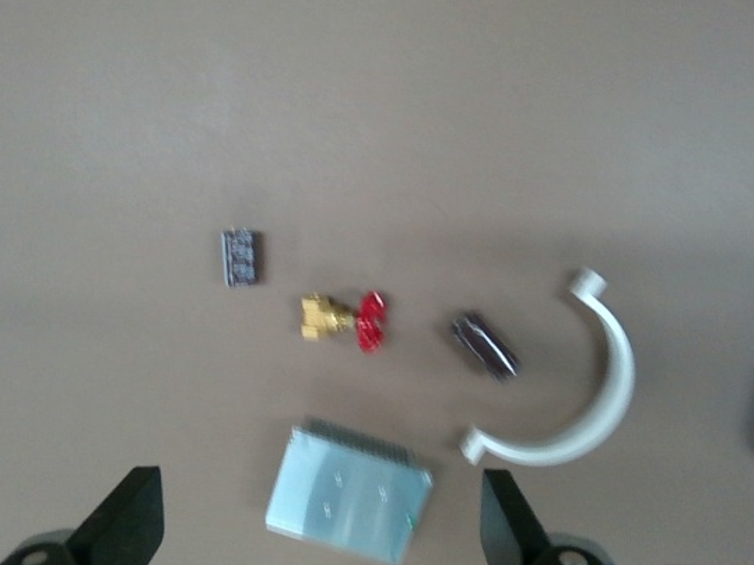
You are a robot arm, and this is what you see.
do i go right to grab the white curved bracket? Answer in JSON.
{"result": true}
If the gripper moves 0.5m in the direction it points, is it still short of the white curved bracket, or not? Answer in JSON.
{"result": false}
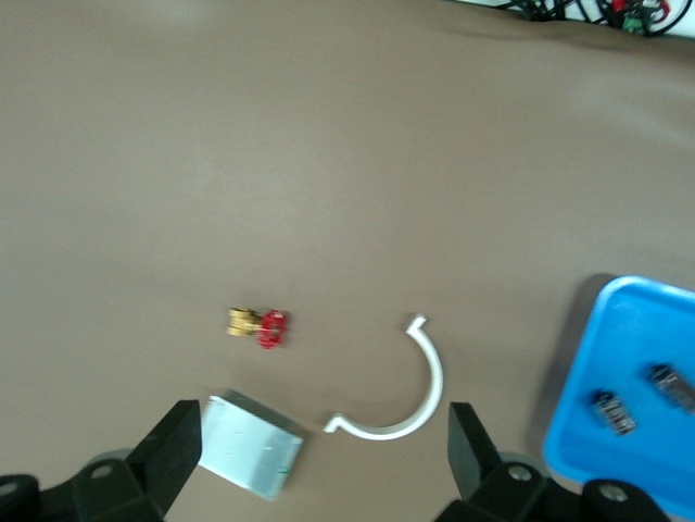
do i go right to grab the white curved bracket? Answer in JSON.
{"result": true}
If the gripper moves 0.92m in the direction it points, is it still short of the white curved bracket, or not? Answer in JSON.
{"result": false}
